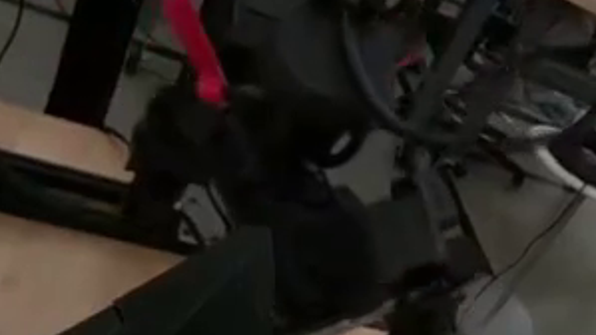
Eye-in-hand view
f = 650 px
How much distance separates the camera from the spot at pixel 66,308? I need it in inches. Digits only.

24.8

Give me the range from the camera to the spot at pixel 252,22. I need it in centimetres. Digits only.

37.6

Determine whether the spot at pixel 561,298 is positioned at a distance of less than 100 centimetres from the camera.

No

